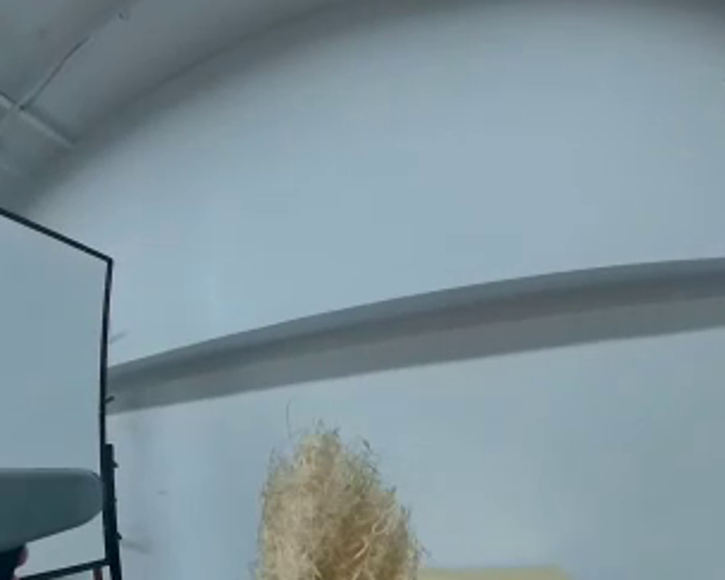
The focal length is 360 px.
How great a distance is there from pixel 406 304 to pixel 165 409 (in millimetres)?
956

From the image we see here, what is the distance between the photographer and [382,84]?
1305mm

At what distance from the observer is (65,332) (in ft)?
2.452

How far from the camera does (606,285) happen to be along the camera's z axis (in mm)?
970

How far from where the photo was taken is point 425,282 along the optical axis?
968 mm

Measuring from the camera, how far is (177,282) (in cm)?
118.9

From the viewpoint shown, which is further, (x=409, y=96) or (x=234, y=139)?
(x=234, y=139)

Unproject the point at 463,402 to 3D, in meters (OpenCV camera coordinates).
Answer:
(0.286, 0.294, 0.961)

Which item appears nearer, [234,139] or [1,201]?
[234,139]

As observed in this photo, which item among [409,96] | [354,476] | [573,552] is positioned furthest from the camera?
[409,96]

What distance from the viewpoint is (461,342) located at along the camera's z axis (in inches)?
40.49

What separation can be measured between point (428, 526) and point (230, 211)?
46.89 inches

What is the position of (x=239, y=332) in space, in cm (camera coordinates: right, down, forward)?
(-36.6, 11.8, 104.4)

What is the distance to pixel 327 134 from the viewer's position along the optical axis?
49.85 inches

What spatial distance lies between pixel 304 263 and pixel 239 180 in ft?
1.542

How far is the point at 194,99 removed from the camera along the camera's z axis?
1.614m

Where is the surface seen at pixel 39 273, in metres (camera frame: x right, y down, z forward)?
(-0.800, -0.103, 0.726)

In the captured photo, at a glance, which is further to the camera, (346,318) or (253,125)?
(253,125)

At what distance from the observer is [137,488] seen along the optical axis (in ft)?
3.523

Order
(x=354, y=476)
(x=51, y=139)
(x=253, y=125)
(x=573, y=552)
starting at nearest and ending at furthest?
1. (x=354, y=476)
2. (x=573, y=552)
3. (x=253, y=125)
4. (x=51, y=139)

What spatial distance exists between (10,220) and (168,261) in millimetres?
588

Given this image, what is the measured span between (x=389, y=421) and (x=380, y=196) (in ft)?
2.134

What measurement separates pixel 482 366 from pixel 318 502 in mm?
972
